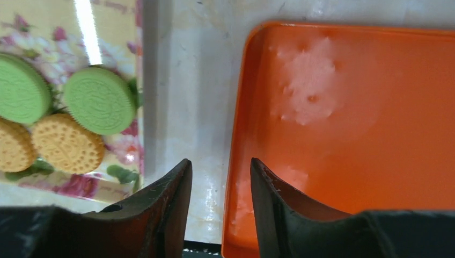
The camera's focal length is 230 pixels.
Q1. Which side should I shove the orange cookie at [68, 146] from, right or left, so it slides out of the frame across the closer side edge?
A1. right

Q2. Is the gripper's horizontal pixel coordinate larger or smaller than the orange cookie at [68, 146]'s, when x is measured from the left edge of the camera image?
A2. larger

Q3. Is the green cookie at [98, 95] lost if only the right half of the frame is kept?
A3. yes

